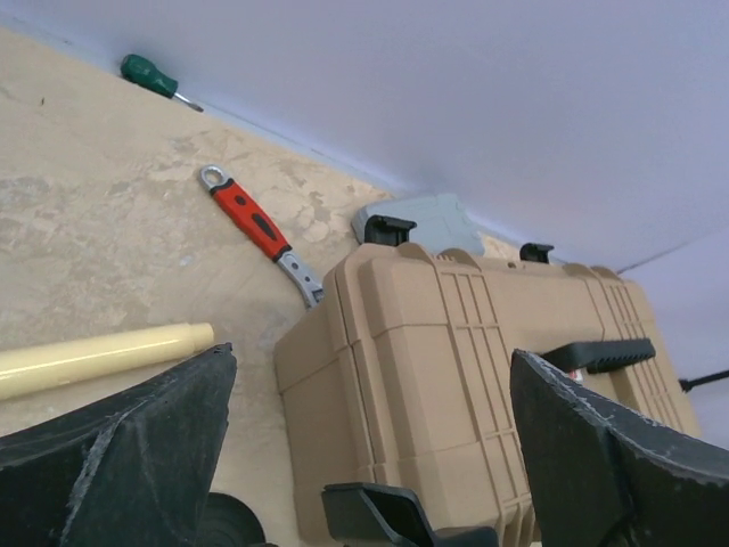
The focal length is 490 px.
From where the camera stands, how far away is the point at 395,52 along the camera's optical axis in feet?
1.887

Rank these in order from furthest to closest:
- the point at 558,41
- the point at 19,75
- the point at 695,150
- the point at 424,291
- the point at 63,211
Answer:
the point at 695,150, the point at 558,41, the point at 19,75, the point at 63,211, the point at 424,291

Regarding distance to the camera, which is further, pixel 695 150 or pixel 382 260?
pixel 695 150

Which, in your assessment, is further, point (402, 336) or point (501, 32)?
point (501, 32)

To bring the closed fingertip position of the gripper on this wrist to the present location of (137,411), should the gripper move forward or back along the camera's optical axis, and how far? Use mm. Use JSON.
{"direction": "back", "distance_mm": 54}

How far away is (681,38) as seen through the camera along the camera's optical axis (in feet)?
1.788

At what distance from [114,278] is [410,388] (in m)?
0.307

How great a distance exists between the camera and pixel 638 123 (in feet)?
2.160

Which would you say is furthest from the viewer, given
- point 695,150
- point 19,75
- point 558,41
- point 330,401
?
point 695,150

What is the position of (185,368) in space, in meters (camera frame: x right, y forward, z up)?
(-0.043, 0.121, -0.023)

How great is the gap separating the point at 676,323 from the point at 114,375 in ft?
3.145

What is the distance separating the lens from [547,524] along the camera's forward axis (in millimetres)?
108

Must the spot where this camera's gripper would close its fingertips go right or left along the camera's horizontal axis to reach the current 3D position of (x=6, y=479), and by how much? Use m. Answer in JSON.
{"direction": "left", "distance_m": 0.047}

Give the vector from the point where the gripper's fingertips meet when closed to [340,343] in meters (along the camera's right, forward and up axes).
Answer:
(-0.021, 0.229, -0.028)

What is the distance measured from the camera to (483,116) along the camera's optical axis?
0.654m

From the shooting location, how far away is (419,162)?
73.2 cm

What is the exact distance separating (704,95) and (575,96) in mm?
173

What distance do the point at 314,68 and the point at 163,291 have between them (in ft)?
1.036

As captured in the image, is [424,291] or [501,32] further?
[501,32]

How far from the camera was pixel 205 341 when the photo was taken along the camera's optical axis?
0.480 meters

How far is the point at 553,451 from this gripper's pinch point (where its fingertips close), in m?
0.060

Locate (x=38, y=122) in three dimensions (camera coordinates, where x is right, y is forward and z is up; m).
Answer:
(-0.317, 0.498, 0.147)

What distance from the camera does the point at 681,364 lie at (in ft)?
2.909

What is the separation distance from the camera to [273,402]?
0.504 metres

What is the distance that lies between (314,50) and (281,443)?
438 millimetres

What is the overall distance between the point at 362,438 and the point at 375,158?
47.5 cm

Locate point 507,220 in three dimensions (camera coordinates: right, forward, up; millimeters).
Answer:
(257, 860, 95)
